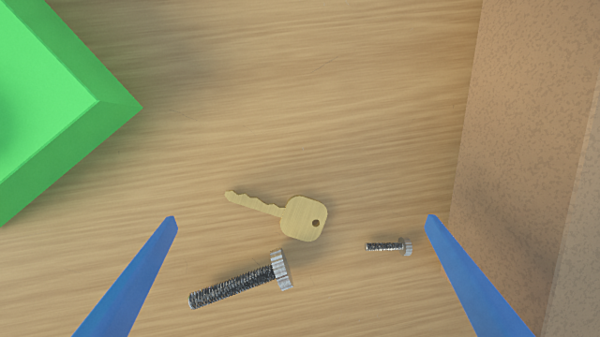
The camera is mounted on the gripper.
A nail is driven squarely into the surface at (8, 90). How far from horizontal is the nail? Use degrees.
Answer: 90
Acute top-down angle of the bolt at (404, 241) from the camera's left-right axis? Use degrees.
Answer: 2
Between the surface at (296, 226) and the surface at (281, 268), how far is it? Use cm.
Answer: 2
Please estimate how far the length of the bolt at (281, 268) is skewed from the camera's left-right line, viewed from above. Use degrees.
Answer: 18
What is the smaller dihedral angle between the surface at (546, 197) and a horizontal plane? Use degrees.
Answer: 90
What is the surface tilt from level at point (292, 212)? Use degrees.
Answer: 0
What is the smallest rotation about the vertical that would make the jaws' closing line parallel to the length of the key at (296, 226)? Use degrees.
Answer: 21
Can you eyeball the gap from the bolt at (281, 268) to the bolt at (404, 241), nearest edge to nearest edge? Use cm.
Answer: 4
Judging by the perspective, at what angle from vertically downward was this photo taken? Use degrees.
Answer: 11
